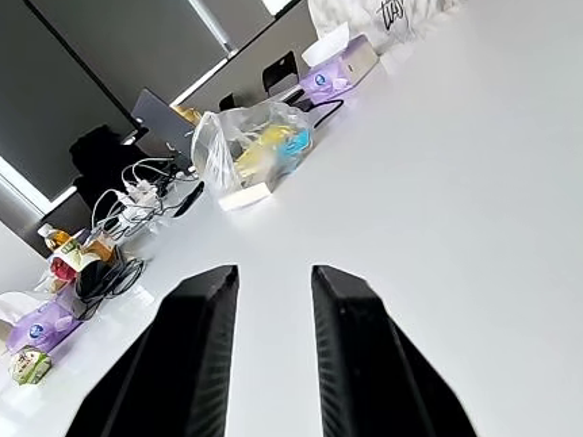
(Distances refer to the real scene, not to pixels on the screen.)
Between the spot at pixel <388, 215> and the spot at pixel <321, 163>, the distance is 24.3cm.
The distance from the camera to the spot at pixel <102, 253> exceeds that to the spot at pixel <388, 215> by 54.2cm.
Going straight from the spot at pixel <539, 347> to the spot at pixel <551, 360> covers 0.9cm.
